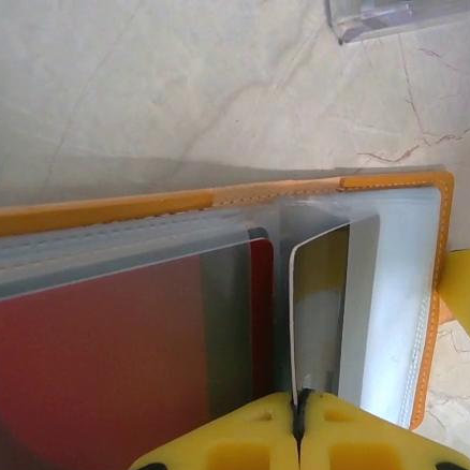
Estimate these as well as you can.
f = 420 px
In a straight line, how far is the red credit card at pixel (99, 365) from the fingertips?
A: 91 millimeters B: 43 millimeters
Answer:
B
